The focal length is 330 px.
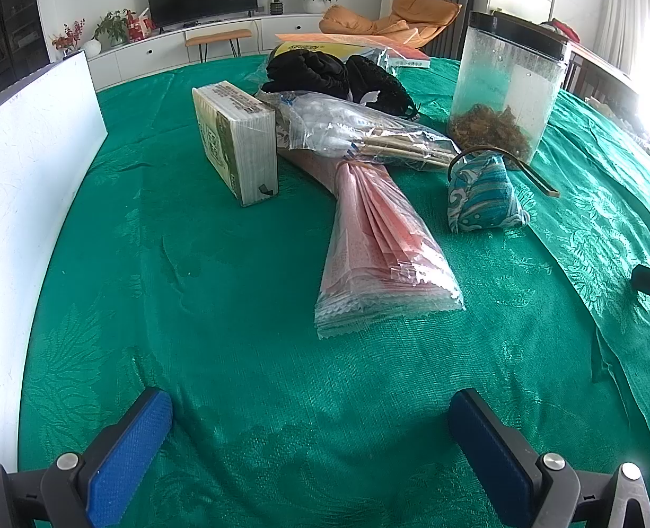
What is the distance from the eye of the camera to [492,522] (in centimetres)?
7.8

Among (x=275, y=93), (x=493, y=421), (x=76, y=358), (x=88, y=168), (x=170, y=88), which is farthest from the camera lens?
(x=170, y=88)

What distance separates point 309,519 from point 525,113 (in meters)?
0.276

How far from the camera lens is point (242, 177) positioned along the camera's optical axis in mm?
163

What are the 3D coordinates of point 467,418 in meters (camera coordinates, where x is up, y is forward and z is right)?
(-0.049, 0.092, 0.048)

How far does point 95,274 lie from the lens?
14.4 centimetres

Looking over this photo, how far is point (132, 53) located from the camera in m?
1.844

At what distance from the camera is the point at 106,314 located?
12.9 cm

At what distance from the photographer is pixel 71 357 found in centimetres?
11.2

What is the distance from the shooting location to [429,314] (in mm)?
136

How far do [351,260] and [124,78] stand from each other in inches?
113.15

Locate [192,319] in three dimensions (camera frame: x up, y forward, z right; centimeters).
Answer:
(-2.3, 13.0, -5.6)

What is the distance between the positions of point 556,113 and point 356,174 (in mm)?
487

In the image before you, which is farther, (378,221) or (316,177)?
(316,177)

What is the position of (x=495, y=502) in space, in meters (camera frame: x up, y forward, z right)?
(-0.063, 0.062, 0.048)

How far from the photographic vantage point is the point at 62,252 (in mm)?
155

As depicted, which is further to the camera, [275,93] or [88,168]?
[88,168]

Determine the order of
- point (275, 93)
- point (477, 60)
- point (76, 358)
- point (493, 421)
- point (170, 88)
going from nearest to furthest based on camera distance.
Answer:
point (493, 421) → point (76, 358) → point (275, 93) → point (477, 60) → point (170, 88)

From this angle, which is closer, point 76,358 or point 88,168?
point 76,358

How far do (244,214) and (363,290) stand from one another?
8.9 cm

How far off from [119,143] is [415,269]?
0.284 meters

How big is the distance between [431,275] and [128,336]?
0.129 meters

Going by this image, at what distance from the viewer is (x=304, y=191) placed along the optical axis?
7.48 inches
